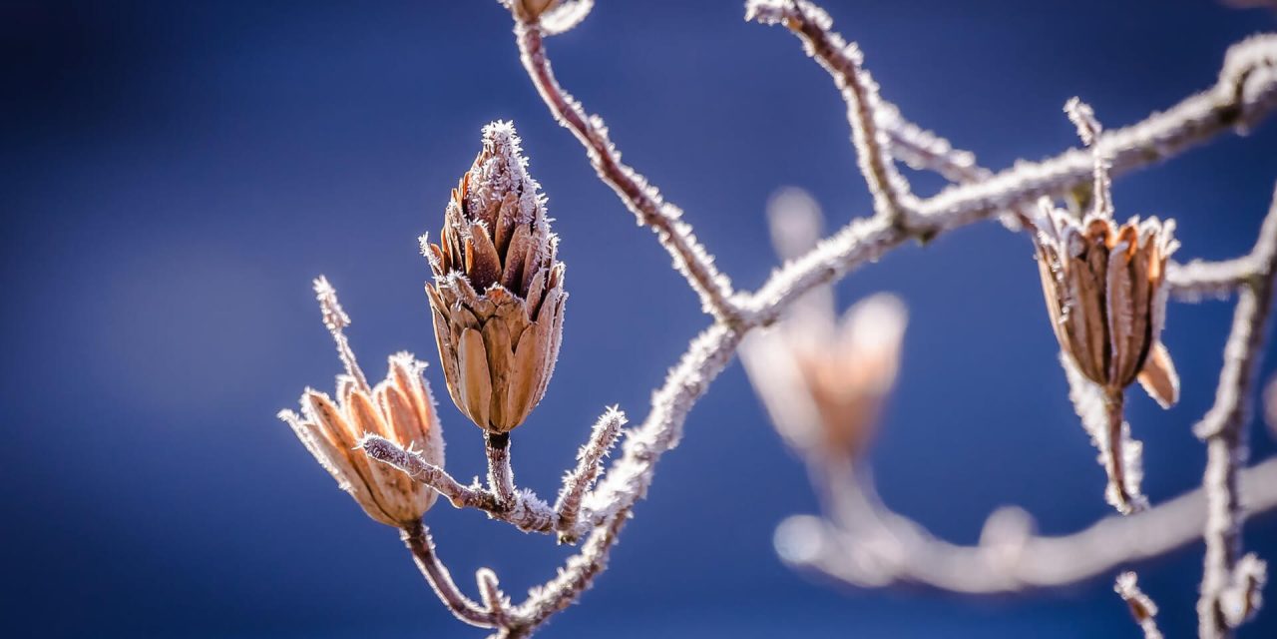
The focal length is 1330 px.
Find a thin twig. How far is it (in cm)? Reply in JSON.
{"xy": [463, 493], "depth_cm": 22.8}
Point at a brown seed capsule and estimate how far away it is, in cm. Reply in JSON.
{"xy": [496, 288], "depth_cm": 21.7}
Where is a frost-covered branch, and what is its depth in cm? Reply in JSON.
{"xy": [630, 182], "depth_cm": 27.5}
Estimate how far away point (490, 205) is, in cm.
21.5
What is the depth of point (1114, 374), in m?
0.260
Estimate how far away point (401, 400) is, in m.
0.255
